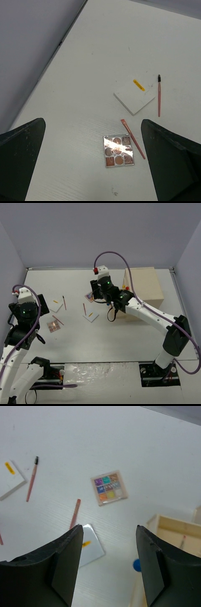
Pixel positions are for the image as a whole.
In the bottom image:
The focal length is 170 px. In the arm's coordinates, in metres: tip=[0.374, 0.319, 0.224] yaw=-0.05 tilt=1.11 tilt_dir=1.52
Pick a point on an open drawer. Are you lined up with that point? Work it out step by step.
Open drawer: pixel (198, 540)
Where the gripper would land if lowered straight down: (110, 540)
Offset right in the picture: about 0.150 m
Offset up in the picture: about -0.003 m
Picture right, in the arm's axes = (cos(yaw), sin(yaw)) = (cos(-0.05), sin(-0.05)) = (0.999, -0.050)
Picture up, in the arm's axes = (-sin(yaw), cos(yaw)) = (0.050, 0.999)
Move = offset right * picture right + offset up * picture up = 0.150 * (0.999, -0.050) + (-0.003) * (0.050, 0.999) = (0.150, -0.010) m
Goal = tip + move = (0.374, 0.319) + (0.150, -0.010) = (0.524, 0.309) m
Distance to move = sqrt(0.150^2 + (-0.010)^2) = 0.150 m
Lined up (within 0.02 m)? 0.150 >= 0.02, so no
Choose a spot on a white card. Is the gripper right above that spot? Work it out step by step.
White card: pixel (89, 548)
Where the gripper would land if lowered straight down: (110, 540)
Offset right in the picture: about -0.045 m
Offset up in the picture: about -0.015 m
Picture right, in the arm's axes = (cos(yaw), sin(yaw)) = (cos(-0.05), sin(-0.05)) = (0.999, -0.050)
Picture up, in the arm's axes = (-sin(yaw), cos(yaw)) = (0.050, 0.999)
Move = offset right * picture right + offset up * picture up = -0.045 * (0.999, -0.050) + (-0.015) * (0.050, 0.999) = (-0.046, -0.013) m
Goal = tip + move = (0.374, 0.319) + (-0.046, -0.013) = (0.328, 0.306) m
Distance to move = sqrt((-0.046)^2 + (-0.013)^2) = 0.048 m
Lined up (within 0.02 m)? 0.048 >= 0.02, so no
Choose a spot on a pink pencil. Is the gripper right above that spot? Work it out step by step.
Pink pencil: pixel (75, 514)
Where the gripper would land if lowered straight down: (110, 540)
Offset right in the picture: about -0.080 m
Offset up in the picture: about 0.061 m
Picture right, in the arm's axes = (cos(yaw), sin(yaw)) = (cos(-0.05), sin(-0.05)) = (0.999, -0.050)
Picture up, in the arm's axes = (-sin(yaw), cos(yaw)) = (0.050, 0.999)
Move = offset right * picture right + offset up * picture up = -0.080 * (0.999, -0.050) + 0.061 * (0.050, 0.999) = (-0.077, 0.065) m
Goal = tip + move = (0.374, 0.319) + (-0.077, 0.065) = (0.297, 0.384) m
Distance to move = sqrt((-0.077)^2 + 0.065^2) = 0.101 m
Lined up (within 0.02 m)? 0.101 >= 0.02, so no
